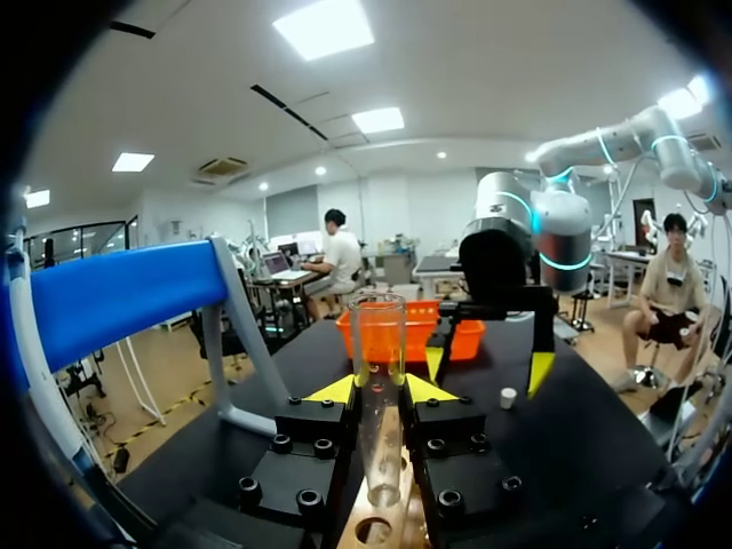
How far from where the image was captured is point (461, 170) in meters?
4.715

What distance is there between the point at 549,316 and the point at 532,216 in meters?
0.198

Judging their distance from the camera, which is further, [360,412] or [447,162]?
[447,162]

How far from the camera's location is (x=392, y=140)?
11.034ft

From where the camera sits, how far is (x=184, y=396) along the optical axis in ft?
4.487

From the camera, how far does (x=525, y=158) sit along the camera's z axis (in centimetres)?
367.3

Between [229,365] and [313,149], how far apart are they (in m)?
3.374

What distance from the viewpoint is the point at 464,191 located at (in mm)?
4792

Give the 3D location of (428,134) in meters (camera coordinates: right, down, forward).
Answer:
(0.782, -2.388, 3.222)

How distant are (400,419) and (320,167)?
4826mm

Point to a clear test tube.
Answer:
[380,343]

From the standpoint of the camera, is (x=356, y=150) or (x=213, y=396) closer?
(x=213, y=396)

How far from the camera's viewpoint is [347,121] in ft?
8.697

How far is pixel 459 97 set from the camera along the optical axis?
2.079 metres

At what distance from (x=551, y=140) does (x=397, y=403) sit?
4692 mm

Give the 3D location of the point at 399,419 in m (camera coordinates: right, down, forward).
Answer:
(0.009, 0.056, 0.091)

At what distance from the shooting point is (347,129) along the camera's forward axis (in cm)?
290.0

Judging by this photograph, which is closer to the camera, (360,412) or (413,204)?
(360,412)
